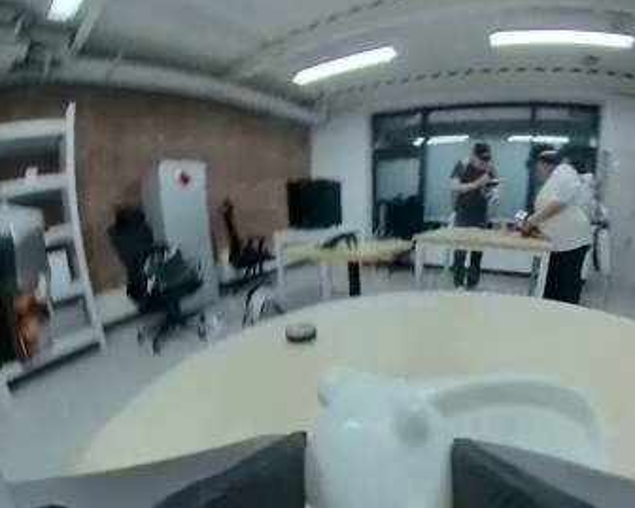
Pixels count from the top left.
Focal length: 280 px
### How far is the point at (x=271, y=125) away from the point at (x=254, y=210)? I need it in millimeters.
About 1380 mm apart.

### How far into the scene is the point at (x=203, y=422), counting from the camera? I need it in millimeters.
Around 323 mm.

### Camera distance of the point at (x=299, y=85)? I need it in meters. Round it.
4.15 m, roughly.

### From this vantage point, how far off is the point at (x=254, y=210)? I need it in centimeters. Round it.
438 cm, roughly.

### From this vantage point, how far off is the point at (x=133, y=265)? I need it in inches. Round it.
92 in or so.

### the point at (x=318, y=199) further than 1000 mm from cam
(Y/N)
Y

